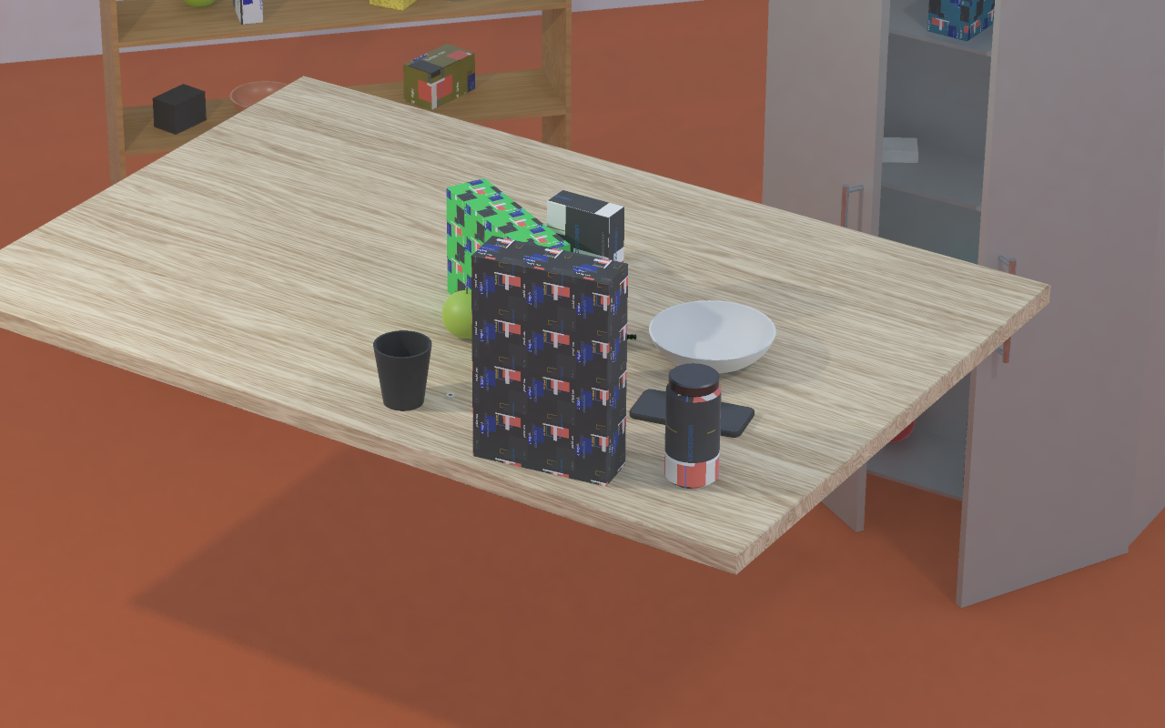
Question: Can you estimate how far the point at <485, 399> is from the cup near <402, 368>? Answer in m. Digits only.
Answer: 0.16

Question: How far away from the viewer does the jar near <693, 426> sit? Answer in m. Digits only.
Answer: 4.48

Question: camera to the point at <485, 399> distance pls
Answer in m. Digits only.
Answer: 4.55

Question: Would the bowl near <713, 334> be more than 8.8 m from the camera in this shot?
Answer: no

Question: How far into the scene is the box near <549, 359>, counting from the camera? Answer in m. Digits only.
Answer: 4.48

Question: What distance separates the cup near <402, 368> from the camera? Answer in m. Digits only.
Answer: 4.65

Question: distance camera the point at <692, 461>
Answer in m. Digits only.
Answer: 4.50

